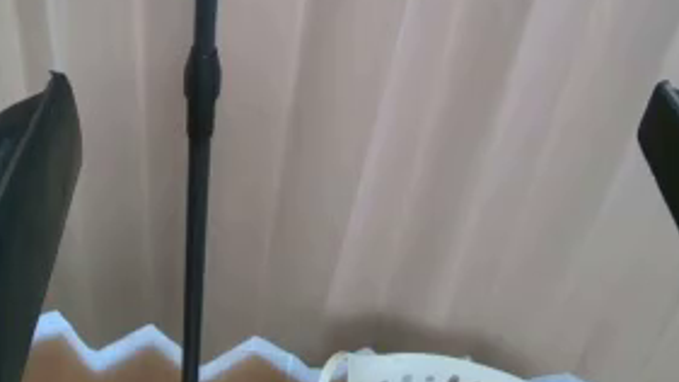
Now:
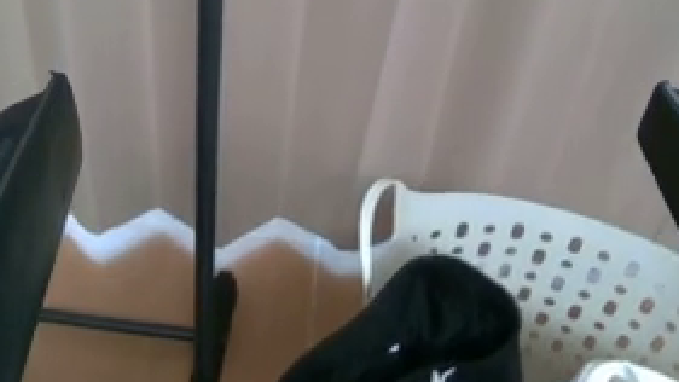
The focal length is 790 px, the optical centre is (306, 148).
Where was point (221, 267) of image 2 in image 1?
[204, 381]
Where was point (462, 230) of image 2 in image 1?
[407, 380]
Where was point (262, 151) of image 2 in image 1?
[241, 285]
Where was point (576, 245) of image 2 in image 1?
out of view
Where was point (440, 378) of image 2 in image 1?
out of view
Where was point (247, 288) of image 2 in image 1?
out of view
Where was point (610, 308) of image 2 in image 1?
out of view
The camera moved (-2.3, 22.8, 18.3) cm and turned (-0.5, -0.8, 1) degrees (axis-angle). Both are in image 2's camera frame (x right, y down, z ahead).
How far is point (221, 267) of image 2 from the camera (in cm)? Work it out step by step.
Match in image 1: (204, 381)
Lens distortion: small
Corrected for the turn = (204, 381) rotated by (0.5, 0.8, -1) degrees = (219, 375)
Parallax in y = 375 − 267 = 108 px
Pixels from centre = 375 − 148 = 227 px
Depth = (focal length × move down − pixels from centre × move ahead) / parallax = (790 × 22.8 − 227 × 18.3) / 108 = (18012 − 4154.1) / 108 = 13857.9 / 108 = 128.3 cm
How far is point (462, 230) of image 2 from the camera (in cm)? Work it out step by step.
Match in image 1: (407, 380)
Lens distortion: small
Corrected for the turn = (407, 380) rotated by (0.5, 0.8, -1) degrees = (422, 371)
Parallax in y = 371 − 230 = 141 px
Pixels from centre = 371 − 148 = 223 px
Depth = (focal length × move down − pixels from centre × move ahead) / parallax = (790 × 22.8 − 223 × 18.3) / 141 = (18012 − 4080.9) / 141 = 13931.1 / 141 = 98.8 cm
